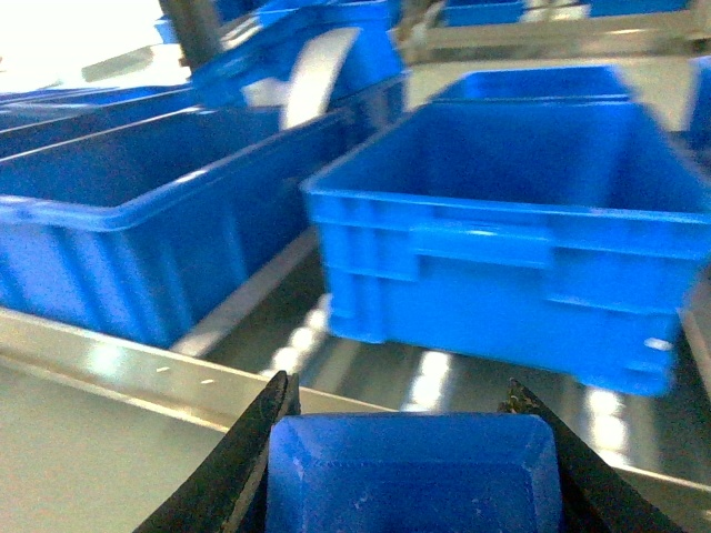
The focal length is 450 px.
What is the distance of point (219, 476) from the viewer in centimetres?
6.5

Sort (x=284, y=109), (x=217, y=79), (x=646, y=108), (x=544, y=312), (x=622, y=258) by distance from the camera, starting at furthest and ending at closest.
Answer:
(x=217, y=79), (x=284, y=109), (x=646, y=108), (x=544, y=312), (x=622, y=258)

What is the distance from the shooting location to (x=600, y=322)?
0.36m

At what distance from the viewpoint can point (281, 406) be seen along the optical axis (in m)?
0.09

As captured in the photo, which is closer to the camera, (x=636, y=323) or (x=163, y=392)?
(x=636, y=323)

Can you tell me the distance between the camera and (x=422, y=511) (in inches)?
2.35

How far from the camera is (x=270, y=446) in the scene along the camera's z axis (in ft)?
0.22

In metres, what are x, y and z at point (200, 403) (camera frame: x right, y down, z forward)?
(-0.169, 0.129, 0.461)

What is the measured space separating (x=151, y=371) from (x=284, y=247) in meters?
0.26

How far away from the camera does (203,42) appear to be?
1.08m

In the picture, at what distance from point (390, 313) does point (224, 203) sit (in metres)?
0.23

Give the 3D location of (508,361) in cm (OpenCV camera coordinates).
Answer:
(13.4, 7.8, 41.8)

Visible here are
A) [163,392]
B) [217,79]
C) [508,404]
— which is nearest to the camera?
[508,404]

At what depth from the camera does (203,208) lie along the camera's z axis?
477 millimetres

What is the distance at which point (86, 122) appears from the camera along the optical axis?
96.0 cm

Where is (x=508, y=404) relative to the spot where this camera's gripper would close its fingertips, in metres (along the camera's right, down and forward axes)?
(0.024, 0.007, 0.003)

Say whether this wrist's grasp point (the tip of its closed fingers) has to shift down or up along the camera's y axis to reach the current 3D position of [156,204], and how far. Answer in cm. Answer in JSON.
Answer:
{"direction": "up", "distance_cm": 9.1}

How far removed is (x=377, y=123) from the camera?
97.6 cm

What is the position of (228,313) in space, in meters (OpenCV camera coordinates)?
(-0.154, 0.040, 0.508)

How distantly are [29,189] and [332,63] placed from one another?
0.48 m

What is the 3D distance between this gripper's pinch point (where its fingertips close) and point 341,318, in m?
0.36

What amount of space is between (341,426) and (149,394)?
494mm

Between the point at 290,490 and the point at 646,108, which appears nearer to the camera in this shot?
the point at 290,490

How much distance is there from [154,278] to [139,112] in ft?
2.72

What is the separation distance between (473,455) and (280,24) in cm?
86.8

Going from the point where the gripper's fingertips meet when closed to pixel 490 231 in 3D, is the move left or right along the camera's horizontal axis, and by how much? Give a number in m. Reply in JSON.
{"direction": "right", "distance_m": 0.086}

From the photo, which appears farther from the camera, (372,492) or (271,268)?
(271,268)
